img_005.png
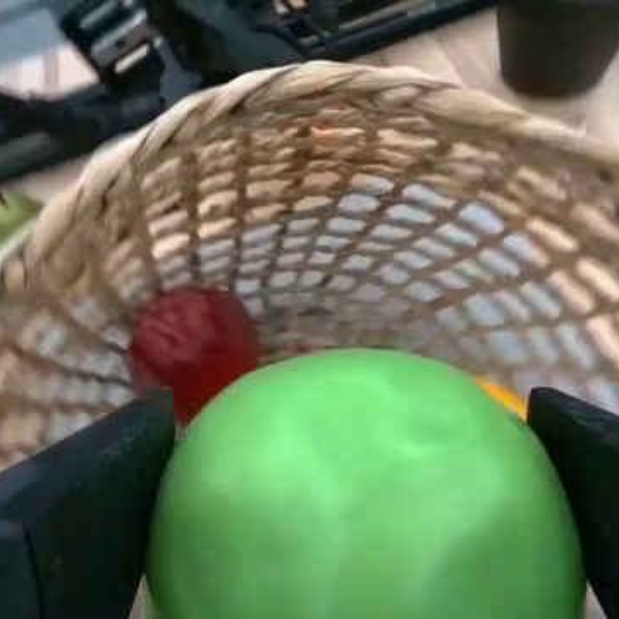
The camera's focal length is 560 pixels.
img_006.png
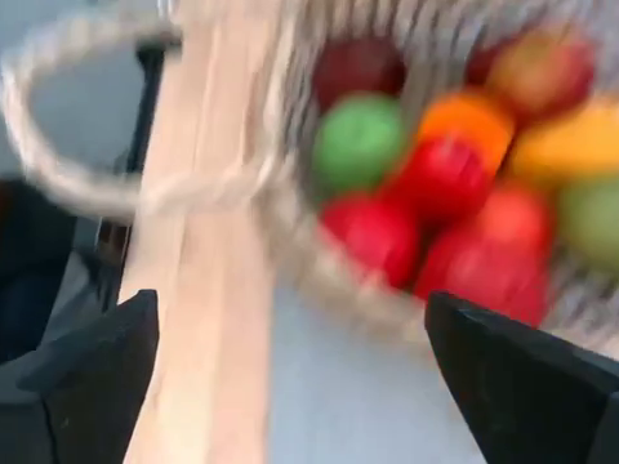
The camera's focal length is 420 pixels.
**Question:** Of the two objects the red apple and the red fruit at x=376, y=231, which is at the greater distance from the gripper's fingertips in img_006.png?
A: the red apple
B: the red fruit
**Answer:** A: the red apple

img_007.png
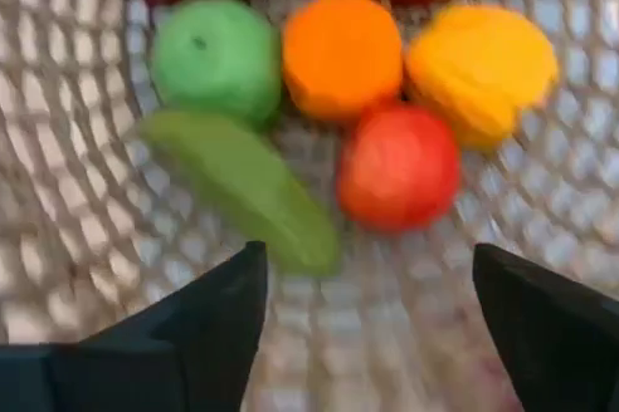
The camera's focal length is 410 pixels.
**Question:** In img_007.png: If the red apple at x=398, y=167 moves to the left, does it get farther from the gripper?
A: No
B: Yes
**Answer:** A: No

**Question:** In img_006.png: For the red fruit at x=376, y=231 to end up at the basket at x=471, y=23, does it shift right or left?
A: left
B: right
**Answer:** B: right

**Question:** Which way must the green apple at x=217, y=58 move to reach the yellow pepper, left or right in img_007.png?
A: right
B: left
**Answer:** A: right

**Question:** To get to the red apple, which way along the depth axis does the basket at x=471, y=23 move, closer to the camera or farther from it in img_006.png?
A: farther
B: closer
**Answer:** B: closer

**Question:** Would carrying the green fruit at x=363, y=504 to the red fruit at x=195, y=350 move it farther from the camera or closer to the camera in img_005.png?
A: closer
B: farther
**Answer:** B: farther

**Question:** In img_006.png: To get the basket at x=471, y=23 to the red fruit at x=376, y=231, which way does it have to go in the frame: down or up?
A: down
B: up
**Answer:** A: down

